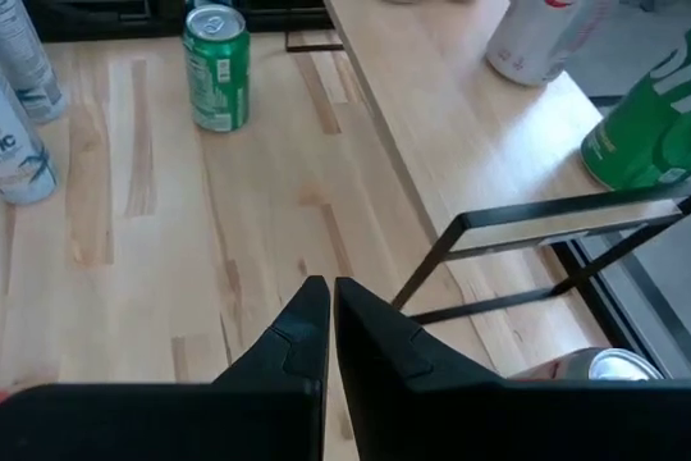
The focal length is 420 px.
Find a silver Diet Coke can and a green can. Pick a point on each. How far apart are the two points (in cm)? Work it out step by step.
Silver Diet Coke can: pixel (545, 30), depth ≈ 30.7 cm
Green can: pixel (218, 39), depth ≈ 37.7 cm
Offset across the image ≈ 25.9 cm
Depth offset = 37.7 - 30.7 = 7.0 cm
Straight-line distance = √(offset across the image² + depth offset²) = √(25.9² + 7.0²) = 26.8 cm
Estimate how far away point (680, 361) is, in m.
1.329
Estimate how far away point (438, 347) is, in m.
0.068
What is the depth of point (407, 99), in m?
0.328
